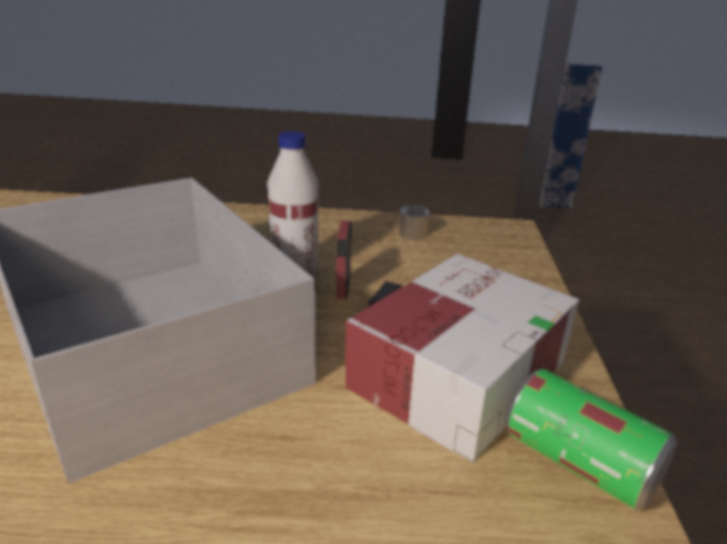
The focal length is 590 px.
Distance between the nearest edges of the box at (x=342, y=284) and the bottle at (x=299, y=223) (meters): 0.028 metres
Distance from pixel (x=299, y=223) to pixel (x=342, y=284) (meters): 0.090 metres
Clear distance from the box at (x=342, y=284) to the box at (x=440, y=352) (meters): 0.109 metres
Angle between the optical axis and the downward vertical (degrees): 61°
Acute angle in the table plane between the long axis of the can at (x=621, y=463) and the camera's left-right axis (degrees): 44°
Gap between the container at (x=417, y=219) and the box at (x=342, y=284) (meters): 0.152 metres
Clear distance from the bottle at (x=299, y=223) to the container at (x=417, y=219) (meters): 0.164 metres
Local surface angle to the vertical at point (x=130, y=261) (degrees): 0°
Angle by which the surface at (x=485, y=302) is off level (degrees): 0°
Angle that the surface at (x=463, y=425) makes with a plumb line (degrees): 0°
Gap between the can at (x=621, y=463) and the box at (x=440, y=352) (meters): 0.008 metres
